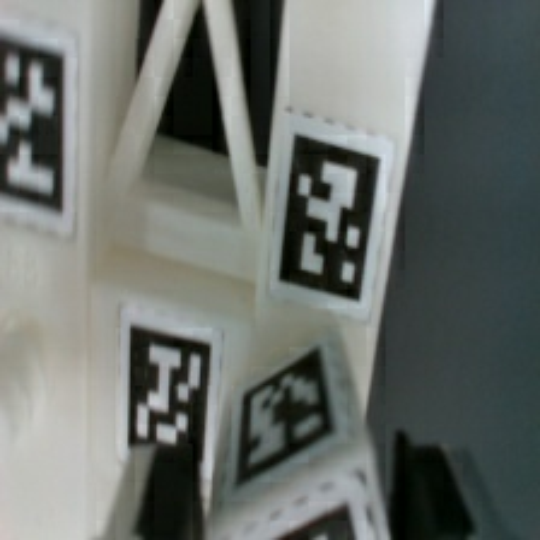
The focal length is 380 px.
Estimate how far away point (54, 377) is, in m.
0.10
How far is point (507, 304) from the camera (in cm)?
19.4
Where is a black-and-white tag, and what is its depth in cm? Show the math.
Pixel: (331, 191)
Opposite edges: (273, 206), (382, 225)
Apparent span = √((382 - 273)² + (225 - 206)²) = 111 px
Physical span ≈ 2.8 cm
Distance = focal length · physical span / apparent span = 380 · 2.8 / 111 = 9.6 cm
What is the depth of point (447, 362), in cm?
20.2
